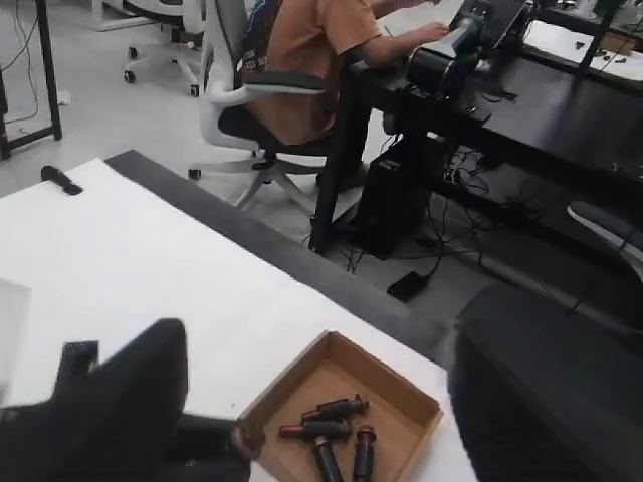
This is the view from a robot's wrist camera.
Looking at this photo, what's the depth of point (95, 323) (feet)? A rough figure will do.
2 ft.
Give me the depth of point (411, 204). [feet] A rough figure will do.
6 ft.
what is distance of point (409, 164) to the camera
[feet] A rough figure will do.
6 ft.
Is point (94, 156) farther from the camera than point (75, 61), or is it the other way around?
Point (75, 61).
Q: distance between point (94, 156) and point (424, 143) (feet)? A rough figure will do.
5 ft.
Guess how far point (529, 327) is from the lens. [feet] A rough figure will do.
4 ft.
